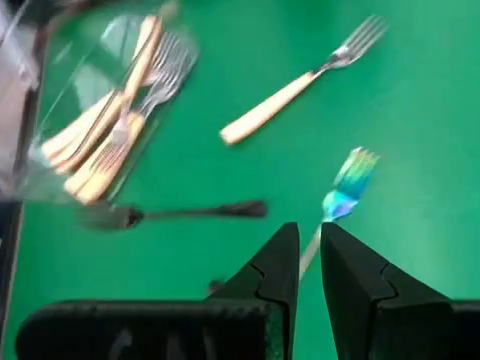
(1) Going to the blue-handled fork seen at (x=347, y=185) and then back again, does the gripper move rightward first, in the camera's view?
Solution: yes
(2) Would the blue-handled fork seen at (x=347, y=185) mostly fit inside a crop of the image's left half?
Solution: no
